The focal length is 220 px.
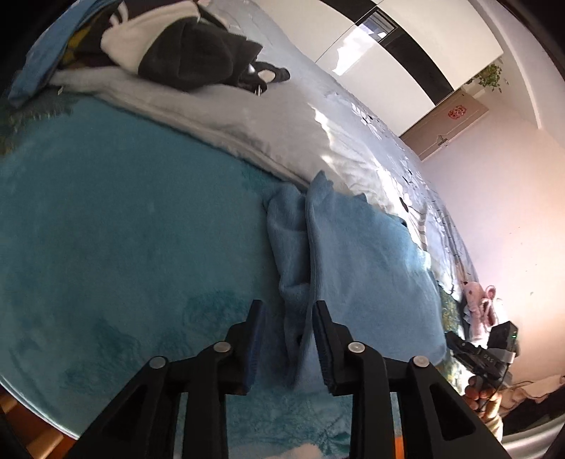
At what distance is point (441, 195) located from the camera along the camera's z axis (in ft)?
7.146

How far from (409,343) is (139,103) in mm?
414

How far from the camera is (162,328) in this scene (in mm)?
111

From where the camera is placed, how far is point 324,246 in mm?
183

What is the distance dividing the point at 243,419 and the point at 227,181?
7.98 inches

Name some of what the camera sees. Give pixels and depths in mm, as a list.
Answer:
- light-blue towel (360, 261): 208 mm
- teal patterned blanket (106, 247): 108 mm

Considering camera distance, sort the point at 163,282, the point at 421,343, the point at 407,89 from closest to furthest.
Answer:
the point at 163,282 → the point at 421,343 → the point at 407,89

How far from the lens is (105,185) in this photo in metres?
0.121

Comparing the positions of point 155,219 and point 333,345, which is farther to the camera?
point 155,219

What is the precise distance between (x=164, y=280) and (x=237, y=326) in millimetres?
68

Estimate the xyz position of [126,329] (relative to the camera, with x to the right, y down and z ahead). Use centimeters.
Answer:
(-9.4, 4.8, 9.6)

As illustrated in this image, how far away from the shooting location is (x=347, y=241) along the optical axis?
211 mm

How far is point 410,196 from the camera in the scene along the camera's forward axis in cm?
54.3

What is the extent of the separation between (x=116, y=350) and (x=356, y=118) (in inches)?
35.10

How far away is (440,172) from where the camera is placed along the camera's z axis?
2245 millimetres

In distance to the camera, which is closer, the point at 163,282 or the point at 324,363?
the point at 324,363

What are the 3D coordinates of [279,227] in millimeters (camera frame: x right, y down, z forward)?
(-6, -18, 187)

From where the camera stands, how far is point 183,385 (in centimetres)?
6.0
